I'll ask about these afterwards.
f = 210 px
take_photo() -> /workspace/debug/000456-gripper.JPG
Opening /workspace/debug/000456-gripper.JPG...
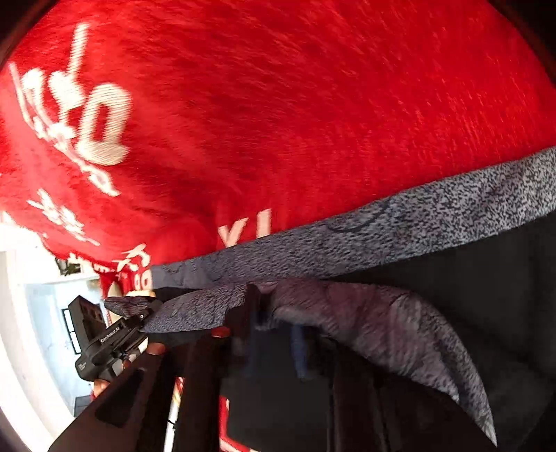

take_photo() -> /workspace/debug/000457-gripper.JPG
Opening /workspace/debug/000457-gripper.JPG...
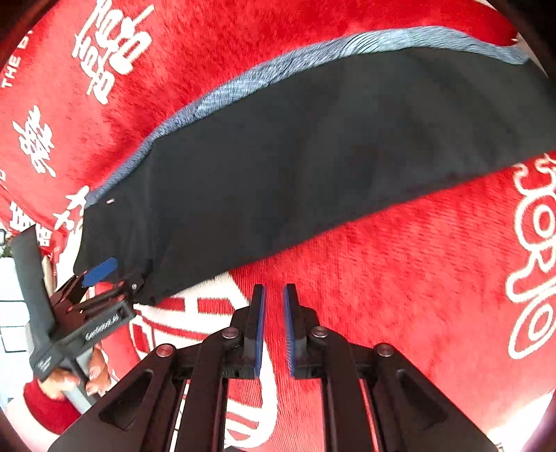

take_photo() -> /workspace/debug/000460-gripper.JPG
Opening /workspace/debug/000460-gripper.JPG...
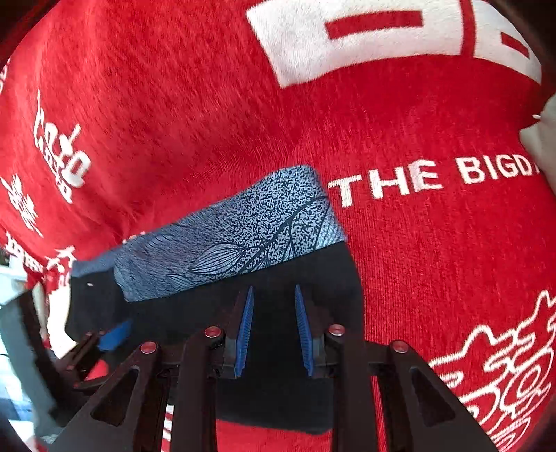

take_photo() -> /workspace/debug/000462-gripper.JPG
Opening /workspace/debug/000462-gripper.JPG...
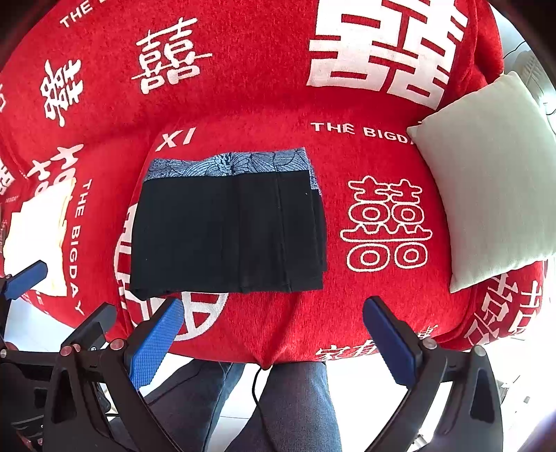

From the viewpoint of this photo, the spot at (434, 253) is 30 centimetres away.
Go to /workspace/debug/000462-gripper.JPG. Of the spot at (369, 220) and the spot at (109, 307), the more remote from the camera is the spot at (369, 220).
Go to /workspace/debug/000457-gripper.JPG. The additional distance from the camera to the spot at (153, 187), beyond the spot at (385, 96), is 9 centimetres.
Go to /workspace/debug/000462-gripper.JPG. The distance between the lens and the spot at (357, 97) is 35 centimetres.
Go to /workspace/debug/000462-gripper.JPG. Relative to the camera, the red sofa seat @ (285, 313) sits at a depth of 30 centimetres.
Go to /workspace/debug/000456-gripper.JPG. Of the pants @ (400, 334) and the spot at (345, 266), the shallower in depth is the pants @ (400, 334).
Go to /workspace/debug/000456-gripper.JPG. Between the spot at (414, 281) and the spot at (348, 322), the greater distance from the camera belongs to the spot at (414, 281).
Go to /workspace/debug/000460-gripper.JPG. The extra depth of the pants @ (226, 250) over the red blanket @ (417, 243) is 4 centimetres.
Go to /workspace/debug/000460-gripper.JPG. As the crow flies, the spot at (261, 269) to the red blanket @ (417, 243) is 10 centimetres.
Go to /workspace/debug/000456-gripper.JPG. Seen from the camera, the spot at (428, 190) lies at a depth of 10 centimetres.
